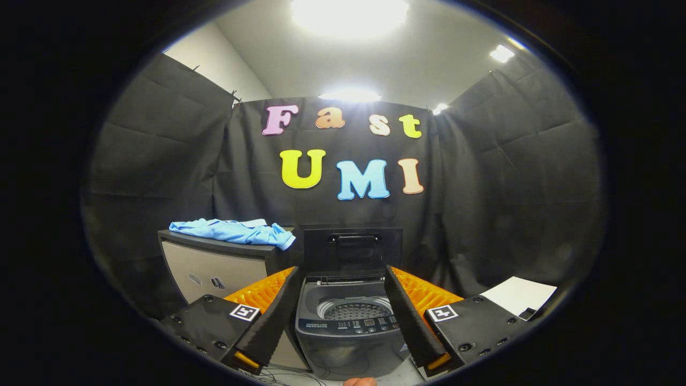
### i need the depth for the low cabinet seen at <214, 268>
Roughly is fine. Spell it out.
thirty centimetres

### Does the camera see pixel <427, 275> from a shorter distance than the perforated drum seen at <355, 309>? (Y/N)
N

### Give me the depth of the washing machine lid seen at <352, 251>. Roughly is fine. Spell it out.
sixty centimetres

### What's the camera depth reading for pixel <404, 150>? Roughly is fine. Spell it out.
one hundred twenty-three centimetres

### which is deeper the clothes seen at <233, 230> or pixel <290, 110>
pixel <290, 110>

